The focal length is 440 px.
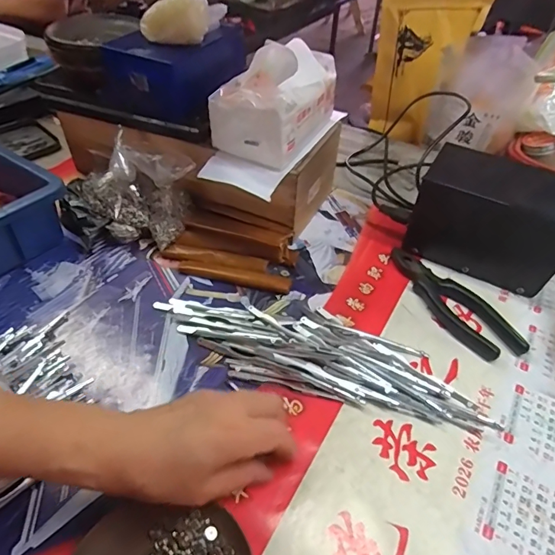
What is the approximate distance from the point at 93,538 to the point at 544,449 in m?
0.349

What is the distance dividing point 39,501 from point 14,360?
126mm

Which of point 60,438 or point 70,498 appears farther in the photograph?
point 70,498

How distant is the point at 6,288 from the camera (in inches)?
18.53

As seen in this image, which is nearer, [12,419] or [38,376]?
[12,419]

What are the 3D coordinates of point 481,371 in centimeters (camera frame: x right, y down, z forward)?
(19.2, 8.9, 41.4)

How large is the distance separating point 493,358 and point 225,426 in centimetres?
28.1

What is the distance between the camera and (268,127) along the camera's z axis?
0.431 metres

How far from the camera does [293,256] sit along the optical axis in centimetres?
50.4

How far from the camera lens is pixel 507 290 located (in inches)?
19.39

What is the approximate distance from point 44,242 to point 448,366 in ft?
1.471

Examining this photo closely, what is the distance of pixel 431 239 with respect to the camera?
1.666 ft

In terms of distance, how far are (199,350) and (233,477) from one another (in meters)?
0.142

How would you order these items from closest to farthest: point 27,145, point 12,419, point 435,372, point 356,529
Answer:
point 12,419
point 356,529
point 435,372
point 27,145

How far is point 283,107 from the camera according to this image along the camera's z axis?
16.46 inches

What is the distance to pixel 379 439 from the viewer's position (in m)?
0.361

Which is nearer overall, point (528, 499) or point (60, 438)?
point (60, 438)

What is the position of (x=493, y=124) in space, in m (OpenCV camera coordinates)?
(0.315, -0.224, 0.643)

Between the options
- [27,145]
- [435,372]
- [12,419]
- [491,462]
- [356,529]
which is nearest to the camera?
[12,419]

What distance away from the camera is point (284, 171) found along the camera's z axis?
0.461m

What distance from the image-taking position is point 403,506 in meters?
0.325

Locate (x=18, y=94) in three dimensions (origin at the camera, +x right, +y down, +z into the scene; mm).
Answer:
(-419, -295, 711)

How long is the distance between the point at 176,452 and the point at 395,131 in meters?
0.613
